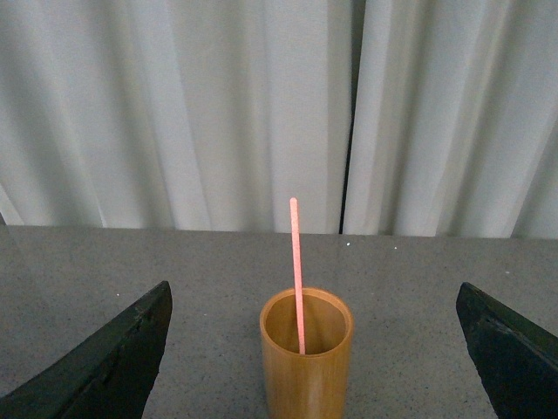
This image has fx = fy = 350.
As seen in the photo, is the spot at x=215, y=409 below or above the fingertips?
below
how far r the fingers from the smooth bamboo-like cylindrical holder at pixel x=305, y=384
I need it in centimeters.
21.3 cm
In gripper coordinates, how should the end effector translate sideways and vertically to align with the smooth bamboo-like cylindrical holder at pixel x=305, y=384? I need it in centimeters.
right by 1.3 cm, then down by 18.9 cm
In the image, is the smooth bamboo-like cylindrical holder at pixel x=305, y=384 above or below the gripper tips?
below
